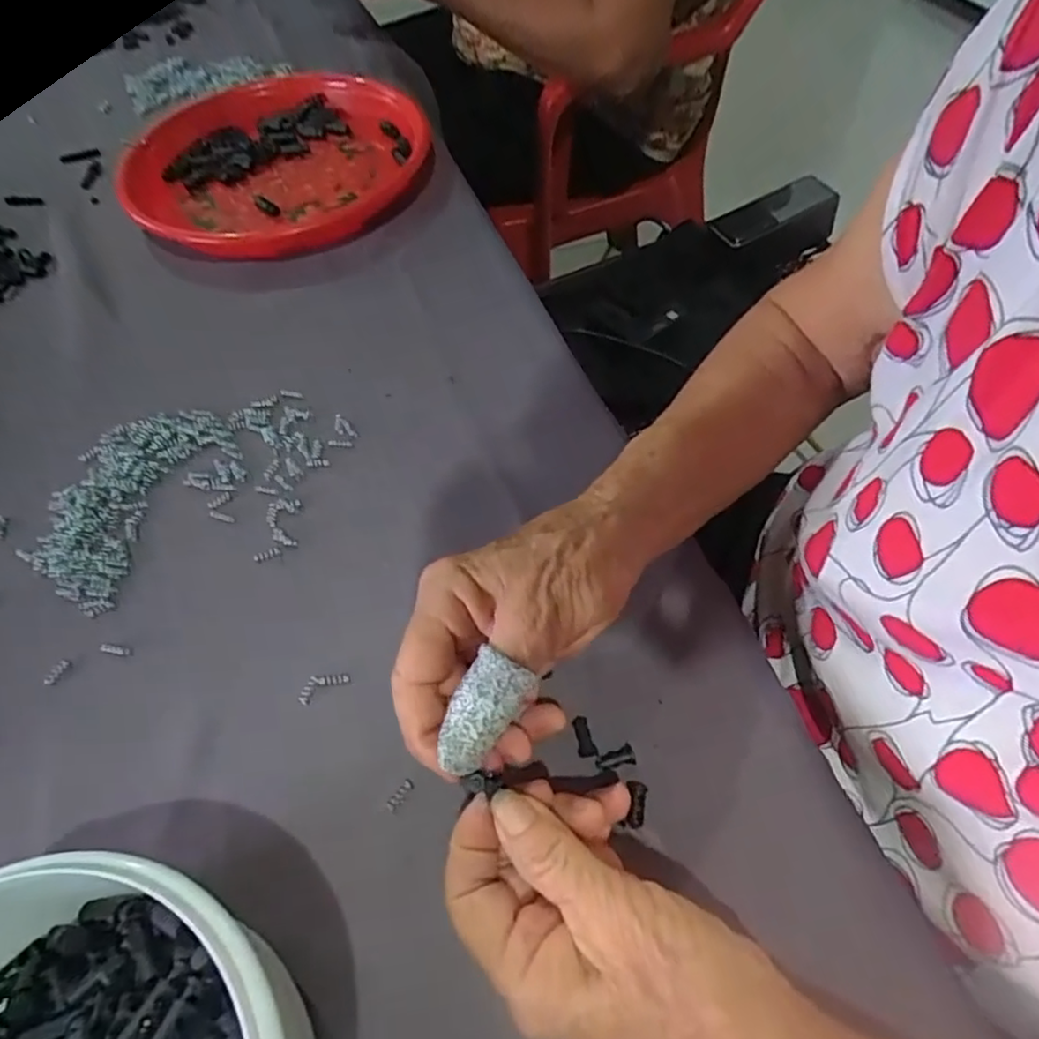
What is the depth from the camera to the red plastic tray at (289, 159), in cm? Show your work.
Edges: (123, 209), (429, 123)
Actual size across the line of sight ≈ 26.8 cm
Size in pixels = √((429 − 123)² + (209 − 123)²) = 318 px
Focal length ≈ 660 px
Distance = focal length × actual size / size in pixels = 660 × 26.8 / 318 = 55.6 cm
